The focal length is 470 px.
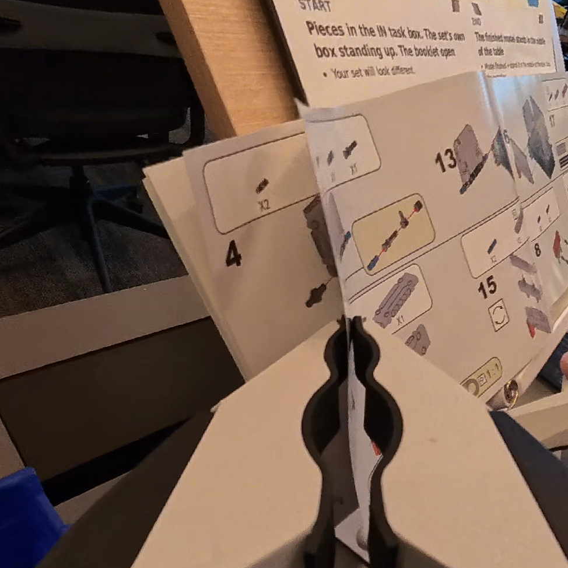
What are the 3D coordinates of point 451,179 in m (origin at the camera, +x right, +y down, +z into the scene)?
(0.067, -0.039, 0.188)

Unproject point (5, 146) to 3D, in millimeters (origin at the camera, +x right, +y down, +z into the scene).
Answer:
(-543, -253, 1115)

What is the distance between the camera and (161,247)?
1758 millimetres

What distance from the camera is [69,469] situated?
0.319 metres

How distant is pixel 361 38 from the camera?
185 mm

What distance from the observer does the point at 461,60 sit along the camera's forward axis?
0.238 m

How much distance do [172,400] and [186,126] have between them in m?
1.187

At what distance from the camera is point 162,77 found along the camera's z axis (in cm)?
126.9

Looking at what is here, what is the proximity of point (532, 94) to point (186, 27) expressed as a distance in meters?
0.233

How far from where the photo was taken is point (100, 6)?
1.120 m

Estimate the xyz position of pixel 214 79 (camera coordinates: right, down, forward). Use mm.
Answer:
(-17, -54, 147)

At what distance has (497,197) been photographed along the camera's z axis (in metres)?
0.207

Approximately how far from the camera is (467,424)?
8.4 centimetres

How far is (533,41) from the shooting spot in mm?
313
